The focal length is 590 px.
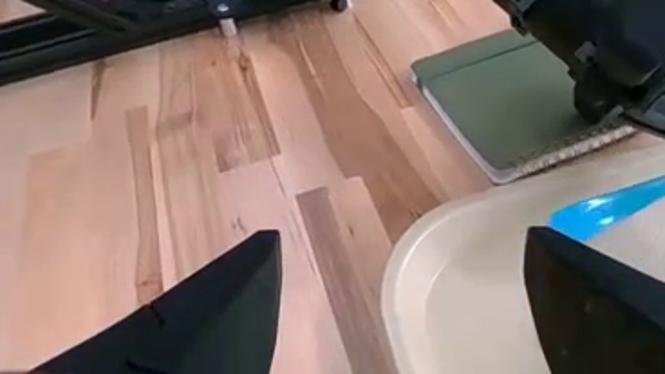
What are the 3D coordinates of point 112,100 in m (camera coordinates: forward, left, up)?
(0.464, 0.173, 0.069)

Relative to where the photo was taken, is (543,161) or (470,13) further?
(470,13)

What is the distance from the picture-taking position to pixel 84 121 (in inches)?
17.79

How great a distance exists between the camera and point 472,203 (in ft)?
1.074

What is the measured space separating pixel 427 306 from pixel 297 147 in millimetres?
149

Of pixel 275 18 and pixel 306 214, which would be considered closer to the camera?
pixel 306 214

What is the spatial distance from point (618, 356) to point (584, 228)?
0.256 metres

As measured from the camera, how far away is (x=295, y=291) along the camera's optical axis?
1.070ft

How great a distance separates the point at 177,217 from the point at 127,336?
12.44 inches

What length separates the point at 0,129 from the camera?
18.10 inches

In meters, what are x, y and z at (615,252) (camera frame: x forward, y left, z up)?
(0.307, -0.151, -0.035)

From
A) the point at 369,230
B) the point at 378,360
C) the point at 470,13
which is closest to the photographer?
the point at 378,360

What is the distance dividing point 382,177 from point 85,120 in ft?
0.789

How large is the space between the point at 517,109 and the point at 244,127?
0.625 feet

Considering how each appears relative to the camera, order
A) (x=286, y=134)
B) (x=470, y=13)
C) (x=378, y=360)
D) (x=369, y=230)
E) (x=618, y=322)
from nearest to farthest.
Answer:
(x=618, y=322) < (x=378, y=360) < (x=369, y=230) < (x=286, y=134) < (x=470, y=13)

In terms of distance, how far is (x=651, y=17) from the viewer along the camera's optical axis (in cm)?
21.7

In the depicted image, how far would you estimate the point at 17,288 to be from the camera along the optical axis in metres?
0.356

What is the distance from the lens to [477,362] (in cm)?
28.4

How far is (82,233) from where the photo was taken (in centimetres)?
37.6

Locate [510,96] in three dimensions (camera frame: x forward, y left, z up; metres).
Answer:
(0.390, -0.122, 0.062)

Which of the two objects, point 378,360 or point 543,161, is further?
point 543,161

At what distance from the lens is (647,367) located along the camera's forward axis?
6.9 cm

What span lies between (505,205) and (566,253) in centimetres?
24.5
